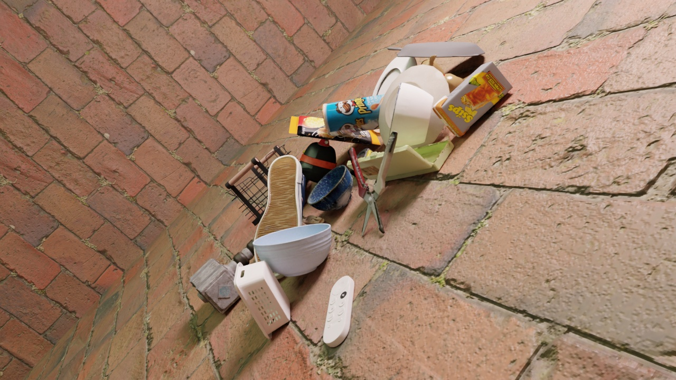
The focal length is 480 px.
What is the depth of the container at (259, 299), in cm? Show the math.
Edge pixels: (239, 264), (278, 328)
True span: about 13.2 cm
Span in the image = sqrt((278 - 239)^2 + (328 - 264)^2) = 75 px
Depth = focal length * true span / span in the image = 480 * 13.2 / 75 = 84.5 cm
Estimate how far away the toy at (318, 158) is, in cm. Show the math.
Edge pixels: (303, 174), (333, 148)
True span: about 10.2 cm
Span in the image = sqrt((333 - 303)^2 + (174 - 148)^2) = 40 px
Depth = focal length * true span / span in the image = 480 * 10.2 / 40 = 122.4 cm
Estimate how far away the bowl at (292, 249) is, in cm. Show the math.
Edge pixels: (255, 251), (331, 236)
True span: about 14.6 cm
Span in the image = sqrt((331 - 255)^2 + (251 - 236)^2) = 77 px
Depth = focal length * true span / span in the image = 480 * 14.6 / 77 = 91.0 cm
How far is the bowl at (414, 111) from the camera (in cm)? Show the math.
Edge pixels: (416, 86), (401, 146)
True span: about 11.4 cm
Span in the image = sqrt((416 - 401)^2 + (146 - 86)^2) = 62 px
Depth = focal length * true span / span in the image = 480 * 11.4 / 62 = 88.3 cm
